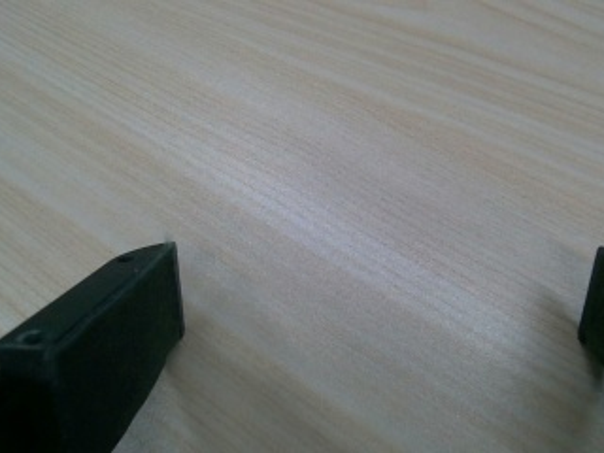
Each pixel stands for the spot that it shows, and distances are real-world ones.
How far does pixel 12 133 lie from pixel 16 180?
0.062ft

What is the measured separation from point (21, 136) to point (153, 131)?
0.041 meters

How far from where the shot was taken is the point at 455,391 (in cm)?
9.2

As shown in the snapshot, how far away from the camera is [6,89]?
0.475 ft

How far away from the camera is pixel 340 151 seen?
12.3 centimetres

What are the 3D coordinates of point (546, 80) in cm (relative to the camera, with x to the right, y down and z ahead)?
(8.1, -4.8, 12.8)

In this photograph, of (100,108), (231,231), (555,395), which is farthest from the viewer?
(100,108)

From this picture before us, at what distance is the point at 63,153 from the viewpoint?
13.1 centimetres

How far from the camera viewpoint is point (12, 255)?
11.7cm

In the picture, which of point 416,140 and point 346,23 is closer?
point 416,140

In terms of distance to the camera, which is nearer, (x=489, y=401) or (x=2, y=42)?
(x=489, y=401)

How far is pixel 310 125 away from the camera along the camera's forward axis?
0.419 ft

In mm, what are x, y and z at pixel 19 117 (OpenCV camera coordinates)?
(-90, -35, 139)

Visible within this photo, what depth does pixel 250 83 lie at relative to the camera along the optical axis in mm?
137

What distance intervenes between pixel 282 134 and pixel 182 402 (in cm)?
7.8

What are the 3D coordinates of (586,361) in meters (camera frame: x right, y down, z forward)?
(0.068, 0.032, 0.092)

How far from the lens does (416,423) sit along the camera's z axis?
0.090 m

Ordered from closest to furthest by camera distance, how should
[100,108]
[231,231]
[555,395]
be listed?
[555,395]
[231,231]
[100,108]

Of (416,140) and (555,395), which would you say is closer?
(555,395)

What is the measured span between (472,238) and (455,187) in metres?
0.016

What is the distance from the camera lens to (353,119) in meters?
0.127

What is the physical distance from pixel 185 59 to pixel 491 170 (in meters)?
0.108

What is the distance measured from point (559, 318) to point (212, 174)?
0.332 ft
